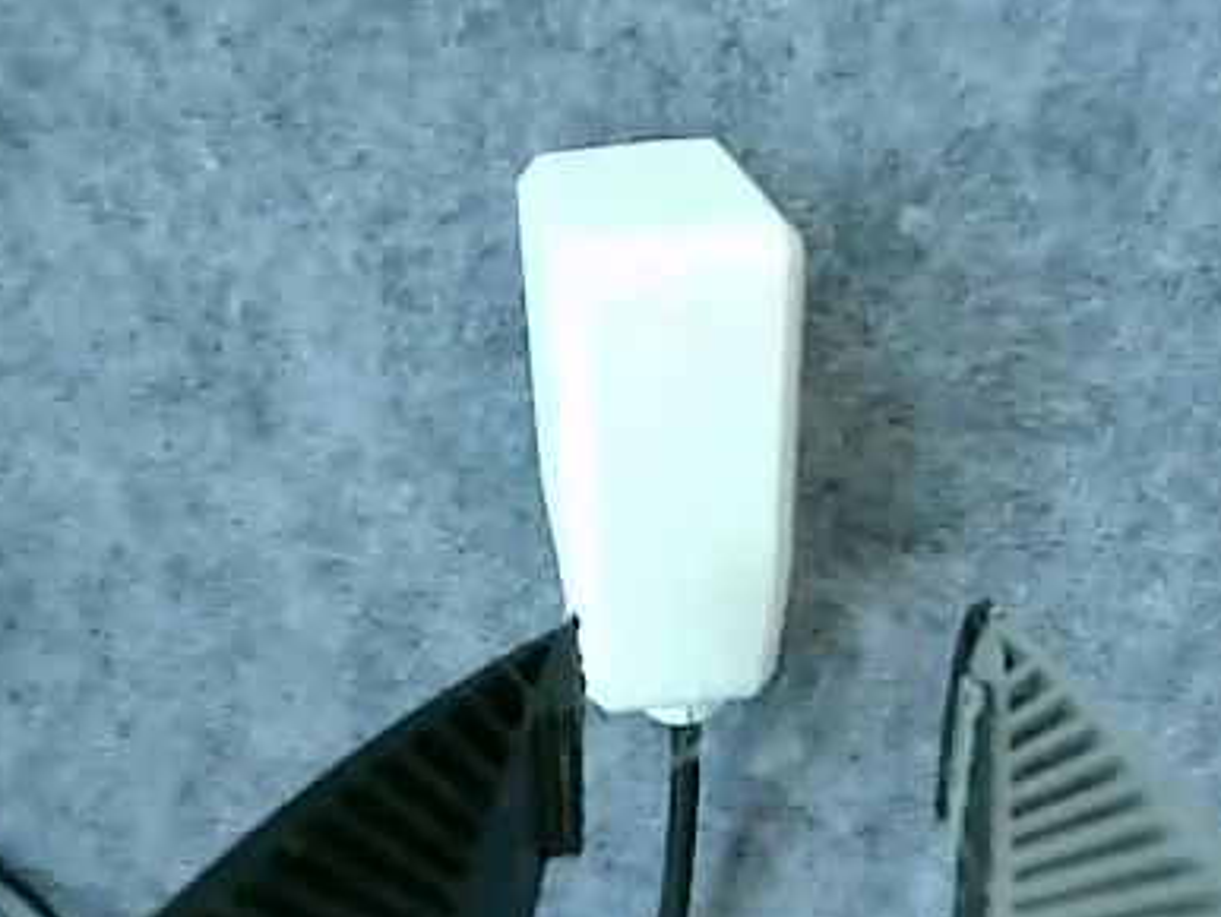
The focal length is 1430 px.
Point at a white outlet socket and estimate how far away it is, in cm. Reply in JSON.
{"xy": [662, 396], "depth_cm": 11.7}
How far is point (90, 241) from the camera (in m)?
0.151
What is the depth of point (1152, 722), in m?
0.164
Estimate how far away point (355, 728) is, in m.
0.174
